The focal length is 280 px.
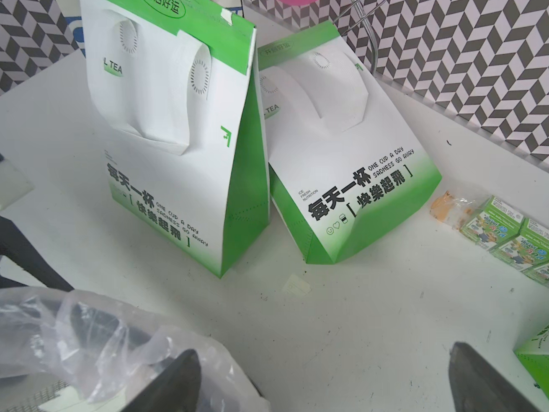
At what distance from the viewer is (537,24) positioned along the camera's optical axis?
331 mm

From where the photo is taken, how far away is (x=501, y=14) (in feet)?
1.155

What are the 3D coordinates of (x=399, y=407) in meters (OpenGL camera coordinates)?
(0.149, -0.223, -0.323)

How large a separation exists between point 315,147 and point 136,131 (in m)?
0.198

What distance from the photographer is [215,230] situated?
0.327m

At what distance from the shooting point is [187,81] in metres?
0.235

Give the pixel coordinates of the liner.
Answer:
(17, 332)

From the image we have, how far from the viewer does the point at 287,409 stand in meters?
0.334

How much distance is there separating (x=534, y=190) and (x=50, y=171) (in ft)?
2.655

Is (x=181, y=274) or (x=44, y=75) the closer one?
(x=181, y=274)

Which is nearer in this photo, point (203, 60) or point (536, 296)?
point (203, 60)

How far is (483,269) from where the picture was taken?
378 millimetres

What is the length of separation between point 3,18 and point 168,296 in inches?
22.20

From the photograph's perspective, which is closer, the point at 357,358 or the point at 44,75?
the point at 357,358

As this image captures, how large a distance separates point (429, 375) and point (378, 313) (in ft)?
0.283

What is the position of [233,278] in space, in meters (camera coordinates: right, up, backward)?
(-0.055, -0.096, -0.404)

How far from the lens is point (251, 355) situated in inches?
14.24

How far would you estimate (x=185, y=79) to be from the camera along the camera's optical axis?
23.4 centimetres
